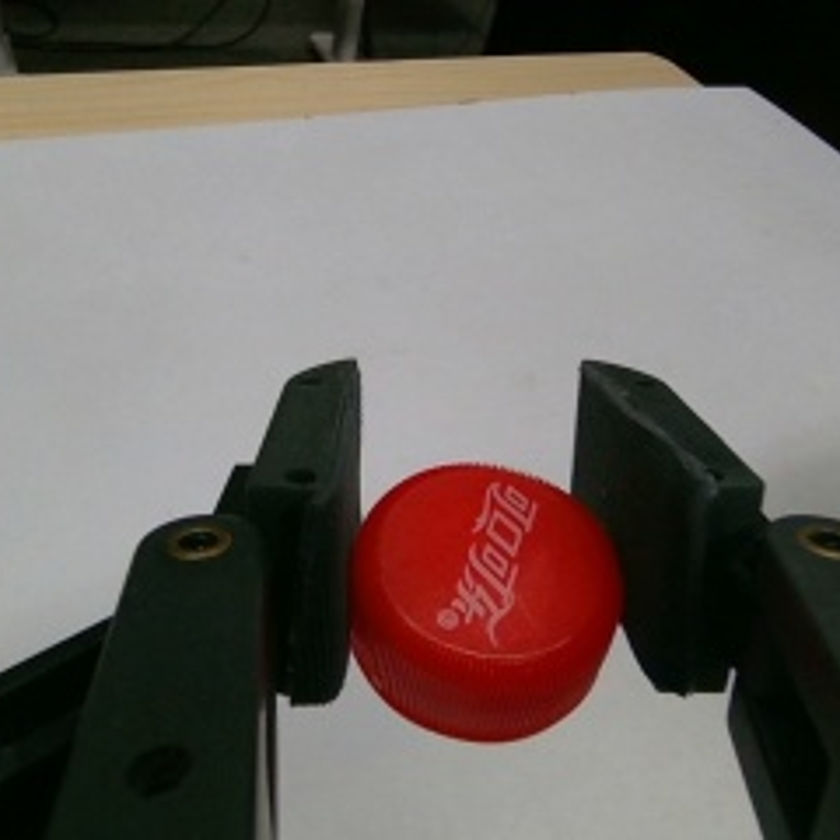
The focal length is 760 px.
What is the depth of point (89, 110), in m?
0.385
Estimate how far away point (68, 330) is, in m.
0.292
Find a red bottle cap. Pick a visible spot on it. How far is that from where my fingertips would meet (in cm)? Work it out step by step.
Where the fingertips would meet: at (481, 471), depth ~ 11.4 cm
Red bottle cap: at (481, 596), depth ~ 8.3 cm
Ahead = object depth - fingertip depth = 8.3 - 11.4 = -3.1 cm
Right of the fingertips ~ -0.3 cm
Down from the fingertips ~ 1.2 cm
Straight-line distance = sqrt(ahead**2 + right**2 + down**2) = sqrt((-3.1)**2 + (-0.3)**2 + 1.2**2) = 3.3 cm
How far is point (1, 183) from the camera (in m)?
0.335
